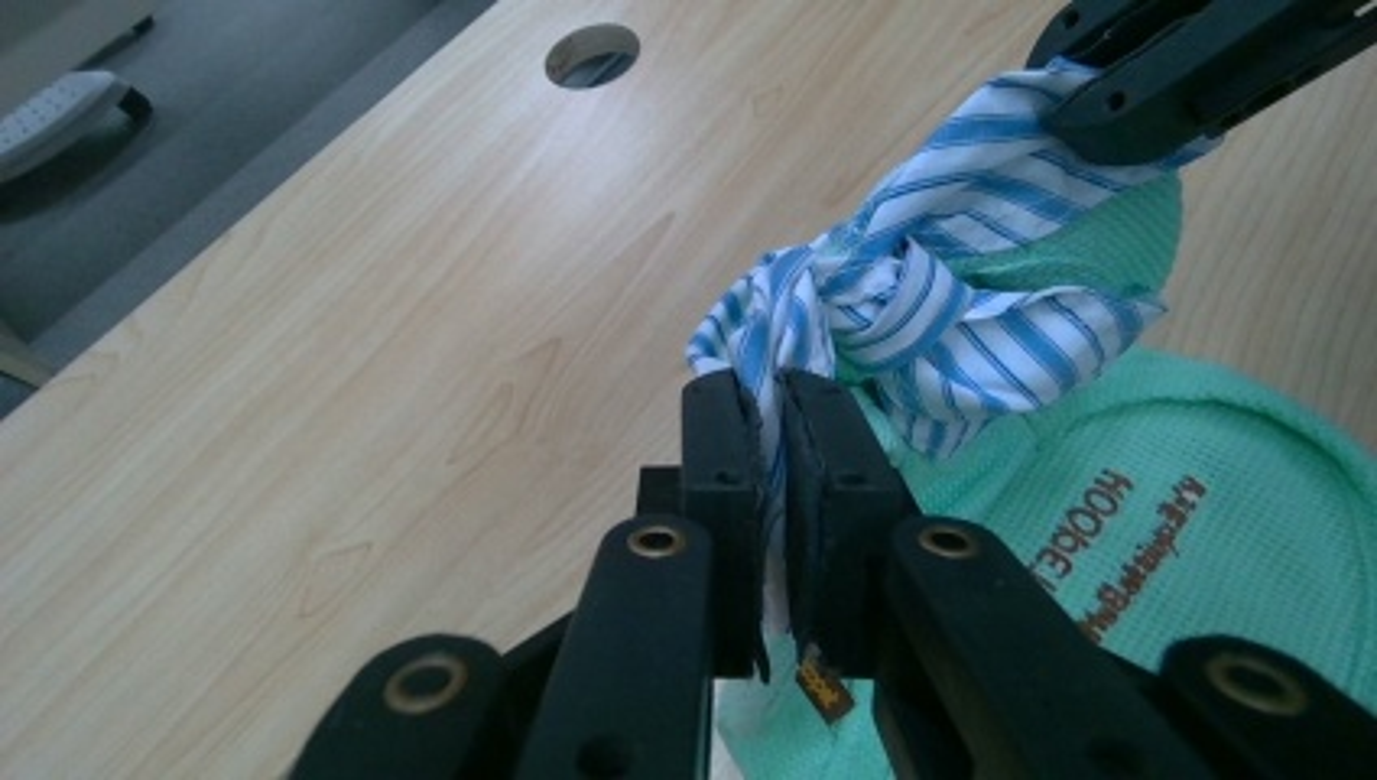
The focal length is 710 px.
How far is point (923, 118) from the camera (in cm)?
29.2
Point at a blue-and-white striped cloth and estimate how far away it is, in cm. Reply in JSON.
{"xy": [969, 355], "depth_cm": 12.0}
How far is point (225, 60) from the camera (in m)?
1.42
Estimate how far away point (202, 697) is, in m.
0.23
